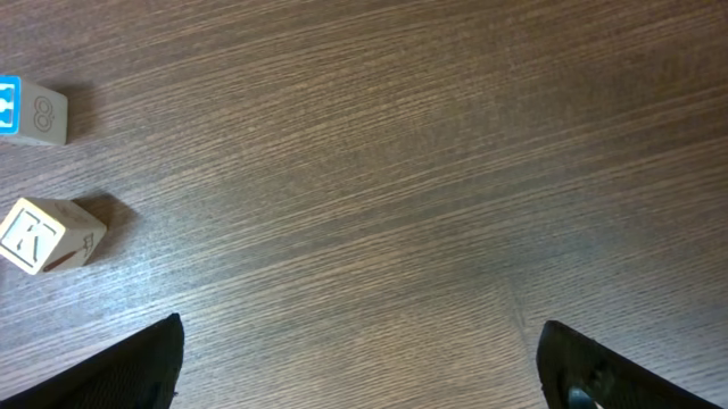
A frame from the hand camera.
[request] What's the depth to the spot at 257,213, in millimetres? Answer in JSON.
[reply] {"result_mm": 214}
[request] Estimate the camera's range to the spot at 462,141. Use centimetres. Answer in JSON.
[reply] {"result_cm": 21.5}
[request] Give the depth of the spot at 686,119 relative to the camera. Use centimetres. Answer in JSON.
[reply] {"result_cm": 21.4}
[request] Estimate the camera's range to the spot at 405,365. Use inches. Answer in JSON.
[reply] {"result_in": 8.2}
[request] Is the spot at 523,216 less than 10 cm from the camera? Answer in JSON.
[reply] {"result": false}
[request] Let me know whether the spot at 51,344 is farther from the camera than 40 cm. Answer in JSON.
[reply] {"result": false}
